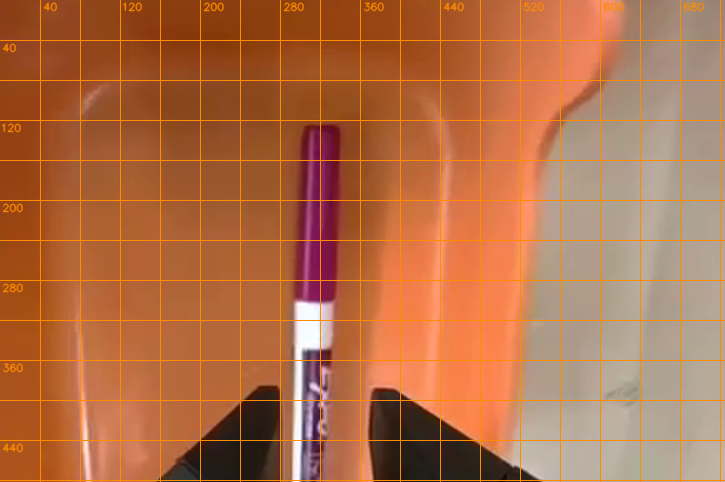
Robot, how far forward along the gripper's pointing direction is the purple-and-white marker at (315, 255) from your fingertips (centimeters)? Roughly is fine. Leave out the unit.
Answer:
6
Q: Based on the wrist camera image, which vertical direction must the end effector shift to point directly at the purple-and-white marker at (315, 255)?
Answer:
up
